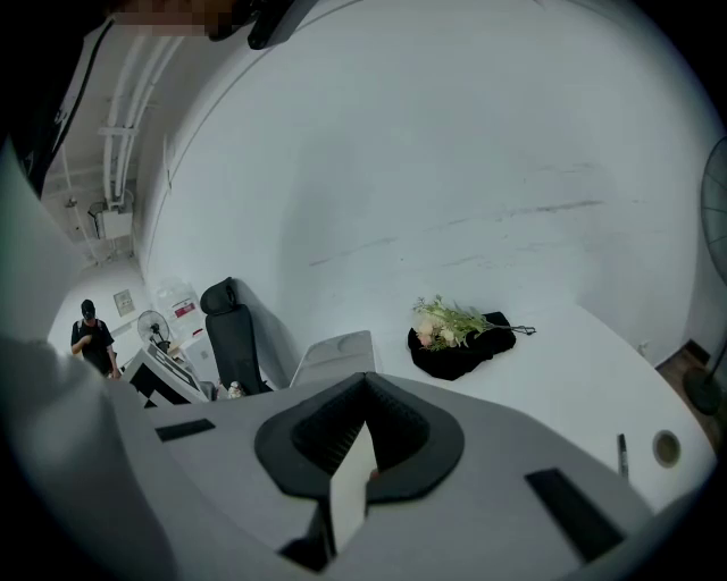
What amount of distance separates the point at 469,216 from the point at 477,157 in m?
0.166

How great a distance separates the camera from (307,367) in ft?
1.332

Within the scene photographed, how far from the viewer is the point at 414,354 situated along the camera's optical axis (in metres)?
0.447

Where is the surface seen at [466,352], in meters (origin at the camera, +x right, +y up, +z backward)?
(0.236, -0.150, -0.355)

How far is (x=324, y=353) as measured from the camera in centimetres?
44.5

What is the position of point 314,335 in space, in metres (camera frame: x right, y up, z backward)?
(-0.226, -0.206, -0.723)

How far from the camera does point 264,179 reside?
1.814ft

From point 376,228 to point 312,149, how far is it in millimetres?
352

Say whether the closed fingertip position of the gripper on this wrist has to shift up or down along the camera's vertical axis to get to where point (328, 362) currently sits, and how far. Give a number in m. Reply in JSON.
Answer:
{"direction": "down", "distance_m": 0.132}

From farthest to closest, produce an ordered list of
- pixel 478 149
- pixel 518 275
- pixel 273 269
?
pixel 273 269
pixel 518 275
pixel 478 149

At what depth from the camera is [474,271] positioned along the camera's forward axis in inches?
17.33

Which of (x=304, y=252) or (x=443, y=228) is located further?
(x=304, y=252)

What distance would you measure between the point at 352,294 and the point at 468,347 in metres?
0.389

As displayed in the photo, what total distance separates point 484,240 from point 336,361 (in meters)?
0.503

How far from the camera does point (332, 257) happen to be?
1.864 ft

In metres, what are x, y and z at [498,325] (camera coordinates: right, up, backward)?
(0.368, -0.102, -0.401)

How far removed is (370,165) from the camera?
1.422 ft

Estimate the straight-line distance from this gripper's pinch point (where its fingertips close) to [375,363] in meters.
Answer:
0.275

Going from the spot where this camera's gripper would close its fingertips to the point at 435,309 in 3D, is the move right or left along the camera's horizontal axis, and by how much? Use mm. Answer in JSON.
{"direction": "right", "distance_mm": 198}

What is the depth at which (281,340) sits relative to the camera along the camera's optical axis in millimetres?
823

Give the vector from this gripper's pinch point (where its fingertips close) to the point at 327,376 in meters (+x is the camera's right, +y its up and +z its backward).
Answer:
(-0.077, -0.143, -0.247)

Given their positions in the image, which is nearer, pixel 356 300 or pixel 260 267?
pixel 356 300

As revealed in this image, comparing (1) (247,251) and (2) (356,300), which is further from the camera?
(1) (247,251)

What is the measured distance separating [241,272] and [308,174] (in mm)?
596

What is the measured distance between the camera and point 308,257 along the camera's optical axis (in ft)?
1.967

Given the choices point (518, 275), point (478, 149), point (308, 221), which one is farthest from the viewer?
point (308, 221)

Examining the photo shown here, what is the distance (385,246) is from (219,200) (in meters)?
0.890
